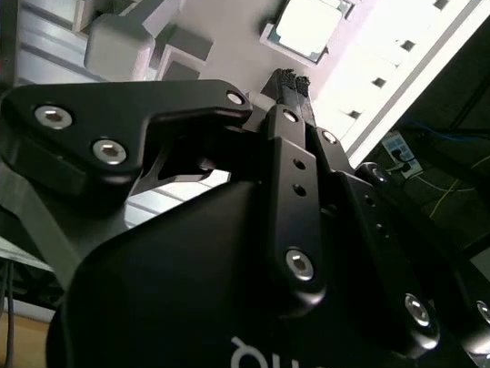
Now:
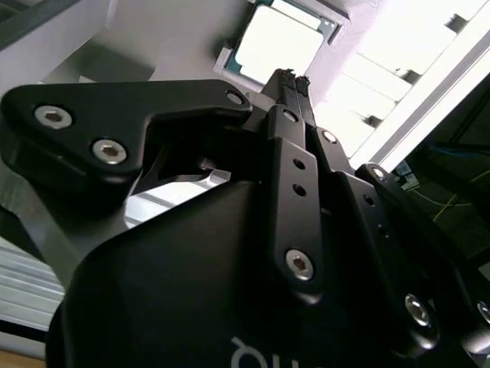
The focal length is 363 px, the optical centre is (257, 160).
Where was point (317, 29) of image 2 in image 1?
[337, 8]
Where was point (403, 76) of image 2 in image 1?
[401, 45]
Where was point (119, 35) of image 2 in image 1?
[188, 15]
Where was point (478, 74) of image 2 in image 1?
[458, 41]
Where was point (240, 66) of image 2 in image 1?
[279, 37]
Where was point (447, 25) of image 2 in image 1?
[434, 4]
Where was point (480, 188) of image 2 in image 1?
[481, 173]
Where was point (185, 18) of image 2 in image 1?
[239, 2]
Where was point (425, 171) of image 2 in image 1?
[427, 157]
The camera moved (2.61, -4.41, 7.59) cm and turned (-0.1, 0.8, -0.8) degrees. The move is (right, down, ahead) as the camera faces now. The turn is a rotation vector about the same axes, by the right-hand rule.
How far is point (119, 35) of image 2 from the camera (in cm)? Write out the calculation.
In image 1: (188, 15)
Lens distortion: small
Without the rotation = (188, 15) rotated by (0.1, -0.8, 0.8) degrees = (185, 13)
Parallax in x = 185 − 119 = 66 px
Pixels from centre = 185 − 257 = -72 px
Depth = (focal length × move right − pixels from centre × move ahead) / parallax = (363 × 2.61 − (-72) × 7.59) / 66 = (947.43 − (-546.48)) / 66 = 1493.91 / 66 = 22.6 cm
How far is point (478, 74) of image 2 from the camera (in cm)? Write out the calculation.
In image 1: (458, 41)
Lens distortion: small
Without the rotation = (458, 41) rotated by (0.1, -0.8, 0.8) degrees = (453, 44)
Parallax in y = 44 − 74 = -30 px
Pixels from centre = 44 − 160 = -116 px
Depth = (focal length × move down − pixels from centre × move ahead) / parallax = (363 × (-4.41) − (-116) × 7.59) / (-30) = (-1600.83 − (-880.44)) / (-30) = -720.39 / (-30) = 24.0 cm
